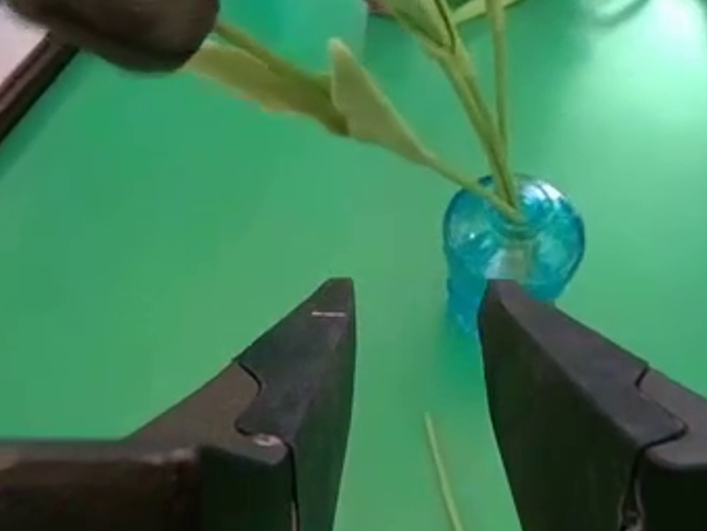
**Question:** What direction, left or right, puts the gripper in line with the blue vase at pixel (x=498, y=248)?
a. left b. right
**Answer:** b

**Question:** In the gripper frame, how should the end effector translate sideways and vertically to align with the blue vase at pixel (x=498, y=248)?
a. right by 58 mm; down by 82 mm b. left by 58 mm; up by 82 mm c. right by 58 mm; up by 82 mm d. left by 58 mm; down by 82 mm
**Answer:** a

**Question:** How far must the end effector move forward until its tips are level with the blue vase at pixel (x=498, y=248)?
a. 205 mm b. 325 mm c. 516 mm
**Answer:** a

